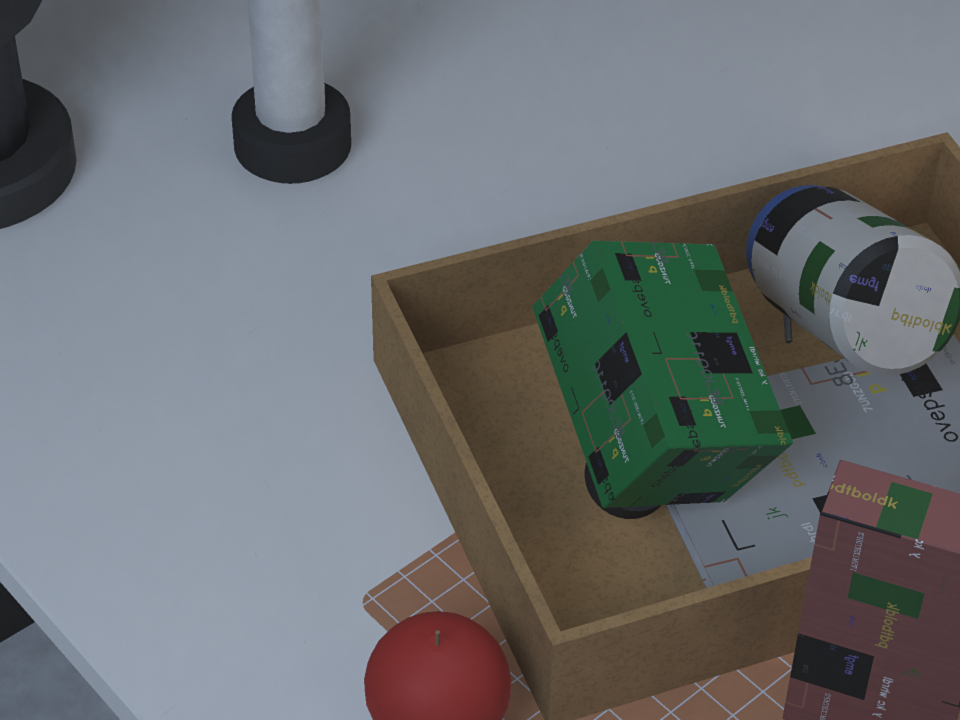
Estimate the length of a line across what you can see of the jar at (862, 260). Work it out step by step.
True span ≈ 8.4 cm
Endpoints: (818, 338), (888, 216)
Apparent span = sqrt((888 - 818)^2 + (338 - 216)^2) = 141 px
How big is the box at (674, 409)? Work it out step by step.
True span ≈ 16.1 cm
Endpoints: (615, 241), (707, 502)
Apparent span = sqrt((707 - 615)^2 + (502 - 241)^2) = 277 px
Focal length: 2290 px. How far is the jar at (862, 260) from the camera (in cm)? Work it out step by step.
Depth = focal length * true span / apparent span = 2290 * 8.4 / 141 = 136.4 cm
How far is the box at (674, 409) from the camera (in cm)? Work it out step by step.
Depth = focal length * true span / apparent span = 2290 * 16.1 / 277 = 133.1 cm
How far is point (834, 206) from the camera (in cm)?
140.4
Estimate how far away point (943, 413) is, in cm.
140.8
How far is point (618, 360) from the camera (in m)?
1.285
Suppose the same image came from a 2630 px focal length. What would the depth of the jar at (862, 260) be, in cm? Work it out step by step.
Depth = focal length * true span / apparent span = 2630 * 8.4 / 141 = 156.7 cm
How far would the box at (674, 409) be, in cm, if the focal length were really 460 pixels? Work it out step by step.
Depth = focal length * true span / apparent span = 460 * 16.1 / 277 = 26.7 cm
